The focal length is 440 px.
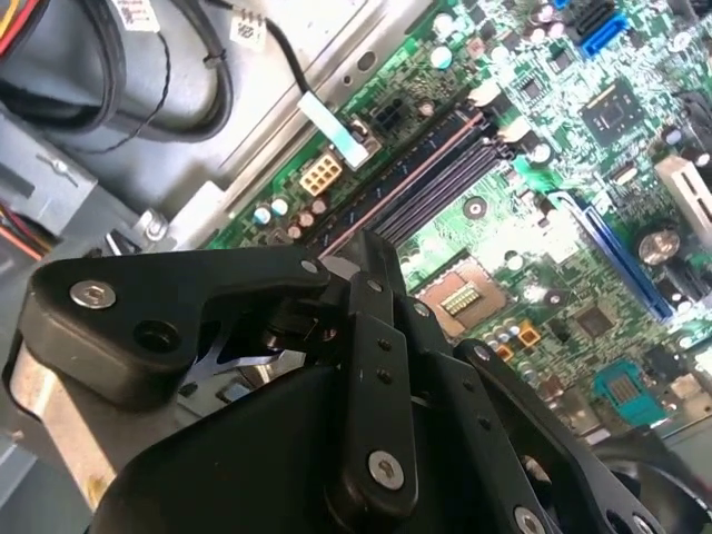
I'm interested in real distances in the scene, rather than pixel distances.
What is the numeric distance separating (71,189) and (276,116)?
94 millimetres

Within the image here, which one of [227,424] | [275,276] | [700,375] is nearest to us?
[227,424]

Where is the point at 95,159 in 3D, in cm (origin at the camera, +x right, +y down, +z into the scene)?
(-13.1, -5.4, 22.0)

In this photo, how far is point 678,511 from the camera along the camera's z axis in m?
0.196

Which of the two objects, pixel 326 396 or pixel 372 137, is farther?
pixel 372 137

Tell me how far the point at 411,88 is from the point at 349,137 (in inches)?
1.45

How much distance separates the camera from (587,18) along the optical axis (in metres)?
0.172

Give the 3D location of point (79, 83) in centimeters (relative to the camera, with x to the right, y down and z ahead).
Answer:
(-12.7, -8.4, 20.1)

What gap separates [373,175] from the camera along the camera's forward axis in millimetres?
205

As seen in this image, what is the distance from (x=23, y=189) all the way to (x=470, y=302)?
21.4 cm

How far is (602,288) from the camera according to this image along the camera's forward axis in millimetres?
243

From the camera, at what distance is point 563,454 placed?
0.090m

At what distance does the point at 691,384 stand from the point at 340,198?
0.223 m

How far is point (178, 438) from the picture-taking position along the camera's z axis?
6.1cm

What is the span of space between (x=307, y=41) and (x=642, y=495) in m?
0.264

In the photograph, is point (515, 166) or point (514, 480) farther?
point (515, 166)

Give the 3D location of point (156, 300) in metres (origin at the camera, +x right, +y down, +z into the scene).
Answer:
(-0.034, 0.006, 0.075)

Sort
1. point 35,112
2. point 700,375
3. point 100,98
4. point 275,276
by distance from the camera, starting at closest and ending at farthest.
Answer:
point 275,276 → point 35,112 → point 100,98 → point 700,375

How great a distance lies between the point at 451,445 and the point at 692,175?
0.193 m

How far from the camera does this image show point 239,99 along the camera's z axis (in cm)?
20.8

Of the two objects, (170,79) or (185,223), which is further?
(185,223)

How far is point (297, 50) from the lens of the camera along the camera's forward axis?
0.198 m

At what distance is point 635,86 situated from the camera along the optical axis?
0.191 metres
